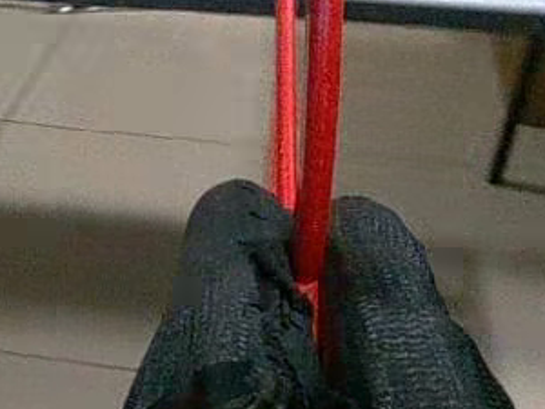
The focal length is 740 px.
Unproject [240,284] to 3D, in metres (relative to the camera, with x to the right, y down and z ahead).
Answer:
(-0.003, 0.007, 0.069)

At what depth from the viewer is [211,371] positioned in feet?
0.195

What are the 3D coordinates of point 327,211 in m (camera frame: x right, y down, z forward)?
(0.006, 0.001, 0.079)

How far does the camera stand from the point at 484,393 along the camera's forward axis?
0.063 meters

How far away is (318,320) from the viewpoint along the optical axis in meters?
0.073

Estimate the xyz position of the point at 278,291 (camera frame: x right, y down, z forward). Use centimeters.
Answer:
(0.0, 0.8, 7.0)

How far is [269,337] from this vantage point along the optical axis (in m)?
0.064

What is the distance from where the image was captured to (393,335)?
0.067m

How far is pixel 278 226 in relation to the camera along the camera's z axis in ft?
0.264

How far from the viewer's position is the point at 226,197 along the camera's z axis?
0.087 metres

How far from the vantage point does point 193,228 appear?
0.082 metres

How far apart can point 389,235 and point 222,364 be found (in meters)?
0.027

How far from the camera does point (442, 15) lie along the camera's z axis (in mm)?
440
